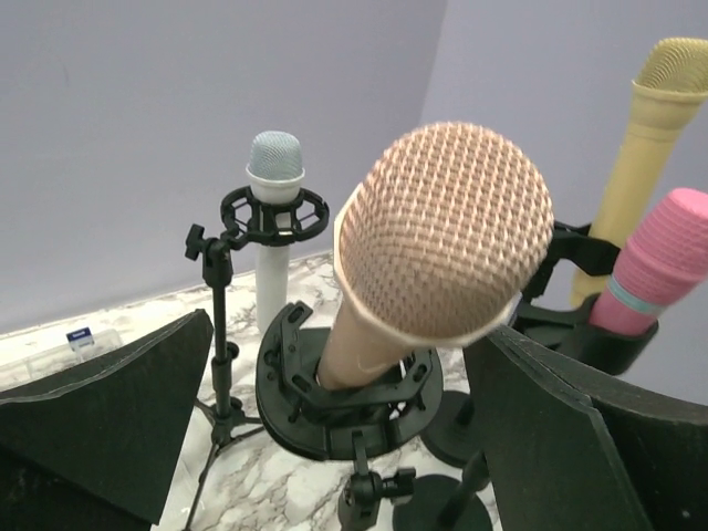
Q1. Determine if the white microphone at (273, 170) sits right or left of the pink microphone at (662, 262) in the picture.
A1. left

Q2. Is the yellow microphone at (669, 89) on the right-hand or left-hand side of the white microphone at (273, 170) in this picture?
A2. right

Q3. Is the pink microphone at (662, 262) positioned nearer to the camera than the white microphone at (273, 170), or farther away from it? Answer with closer or farther.
A3. closer

Q4. To reach the yellow microphone at (669, 89) in this image, which way should the pink microphone at (662, 262) go vertically?
A4. up

Q5. Relative to the photo, should the white microphone at (273, 170) be pushed down or up so it arrives at the pink microphone at (662, 262)?
A5. down

